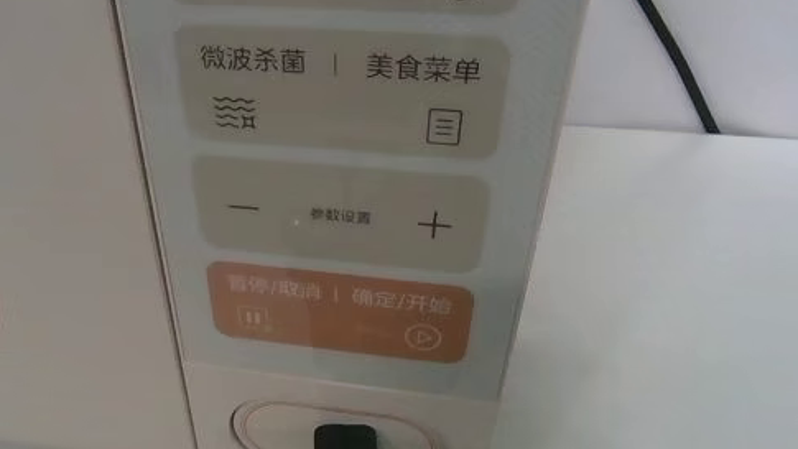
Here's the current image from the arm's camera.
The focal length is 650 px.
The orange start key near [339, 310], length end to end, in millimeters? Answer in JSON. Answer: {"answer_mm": 59}
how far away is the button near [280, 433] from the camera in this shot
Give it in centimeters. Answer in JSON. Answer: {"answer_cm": 17}
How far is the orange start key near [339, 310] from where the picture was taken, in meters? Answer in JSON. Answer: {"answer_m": 0.14}
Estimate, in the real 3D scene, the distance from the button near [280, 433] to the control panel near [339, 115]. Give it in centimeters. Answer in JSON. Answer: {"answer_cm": 9}
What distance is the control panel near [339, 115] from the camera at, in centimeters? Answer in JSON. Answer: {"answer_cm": 12}
